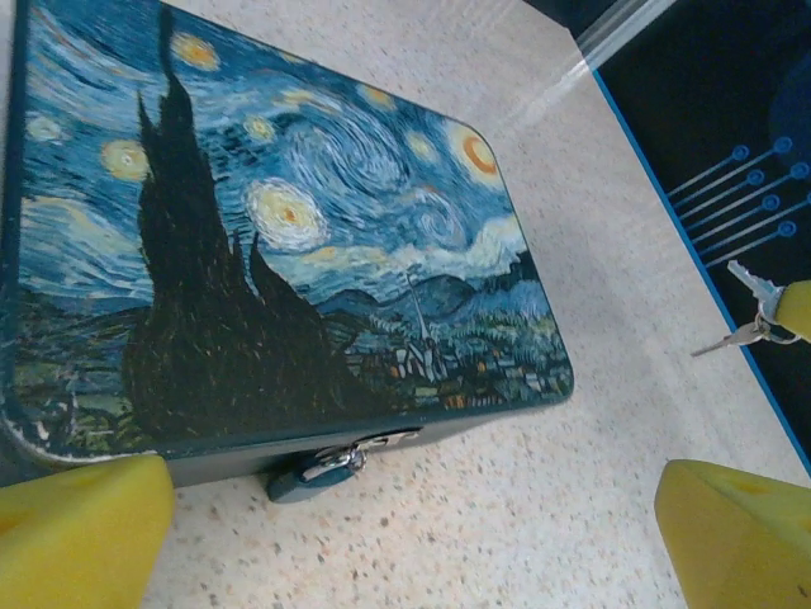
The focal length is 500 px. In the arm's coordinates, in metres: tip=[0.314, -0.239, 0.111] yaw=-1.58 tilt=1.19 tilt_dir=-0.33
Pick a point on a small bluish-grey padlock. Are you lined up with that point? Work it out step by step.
Small bluish-grey padlock: pixel (309, 472)
Going straight down, the gripper lands at: (223, 547)
Offset right in the image ≈ 0.010 m
Offset up in the image ≈ 0.018 m
Image right, in the arm's axes = (cos(yaw), sin(yaw)) = (cos(-1.58), sin(-1.58)) = (-0.009, -1.000)
Image up, in the arm's axes = (-sin(yaw), cos(yaw)) = (1.000, -0.009)
Move = offset right * image right + offset up * image up = 0.010 * (-0.009, -1.000) + 0.018 * (1.000, -0.009) = (0.018, -0.010) m
New position = tip + move = (0.314, -0.239) + (0.018, -0.010) = (0.332, -0.249) m
Distance to move = sqrt(0.018^2 + (-0.010)^2) = 0.021 m
Lined up (within 0.02 m)? 0.021 >= 0.02, so no
